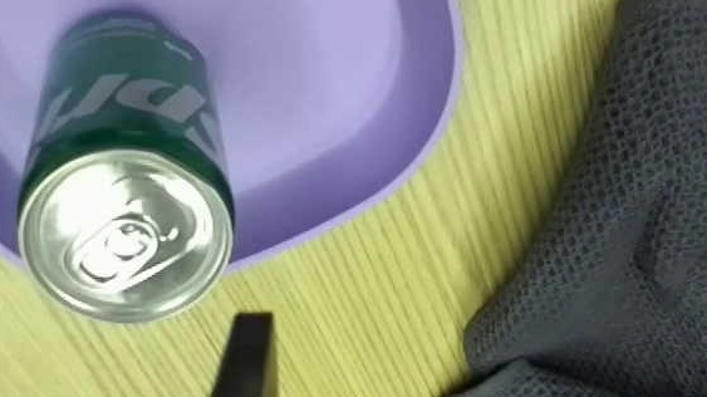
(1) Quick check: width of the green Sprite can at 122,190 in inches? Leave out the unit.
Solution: 2.0
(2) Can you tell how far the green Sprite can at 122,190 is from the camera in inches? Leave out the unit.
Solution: 9.2
